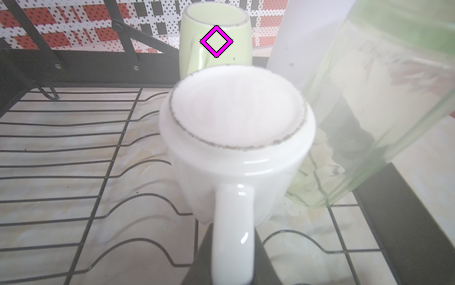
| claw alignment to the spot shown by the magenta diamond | left by 11 mm and up by 96 mm |
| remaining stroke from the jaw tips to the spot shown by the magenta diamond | 82 mm |
